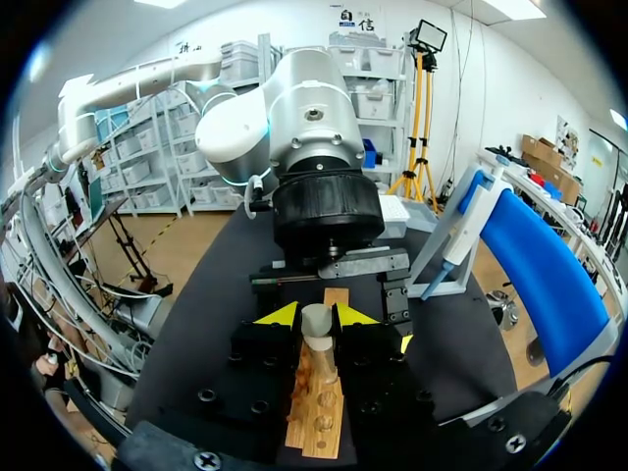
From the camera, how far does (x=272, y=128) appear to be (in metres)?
0.190

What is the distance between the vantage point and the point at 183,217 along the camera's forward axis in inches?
87.03

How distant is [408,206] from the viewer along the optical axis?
2.062ft

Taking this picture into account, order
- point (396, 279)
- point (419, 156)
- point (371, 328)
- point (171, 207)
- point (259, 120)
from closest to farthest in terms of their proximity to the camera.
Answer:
1. point (371, 328)
2. point (396, 279)
3. point (259, 120)
4. point (419, 156)
5. point (171, 207)

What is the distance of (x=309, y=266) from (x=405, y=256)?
0.078 metres

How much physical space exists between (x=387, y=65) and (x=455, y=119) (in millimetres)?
1178

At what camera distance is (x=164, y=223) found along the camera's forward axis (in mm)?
2123

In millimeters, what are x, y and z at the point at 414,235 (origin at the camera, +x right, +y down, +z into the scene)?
(269, 15, 534)

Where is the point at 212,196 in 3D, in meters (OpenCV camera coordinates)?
(-1.210, -0.375, 2.137)

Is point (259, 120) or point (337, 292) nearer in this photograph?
point (259, 120)

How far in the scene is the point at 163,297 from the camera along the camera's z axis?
1.205 metres

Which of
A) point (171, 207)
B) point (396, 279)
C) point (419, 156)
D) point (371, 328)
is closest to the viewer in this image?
point (371, 328)

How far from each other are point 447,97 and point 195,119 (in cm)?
271.4

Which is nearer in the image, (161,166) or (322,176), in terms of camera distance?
(322,176)

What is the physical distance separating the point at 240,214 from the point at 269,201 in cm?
52.8

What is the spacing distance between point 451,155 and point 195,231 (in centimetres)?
305.5

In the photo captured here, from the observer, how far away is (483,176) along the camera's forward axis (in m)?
0.168

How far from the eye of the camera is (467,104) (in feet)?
5.307

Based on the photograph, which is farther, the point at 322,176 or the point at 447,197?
the point at 447,197

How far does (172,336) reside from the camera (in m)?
0.295

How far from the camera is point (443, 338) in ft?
0.931

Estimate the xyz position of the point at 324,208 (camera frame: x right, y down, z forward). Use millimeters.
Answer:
(3, -10, 99)

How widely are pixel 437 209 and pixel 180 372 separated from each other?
2.552m
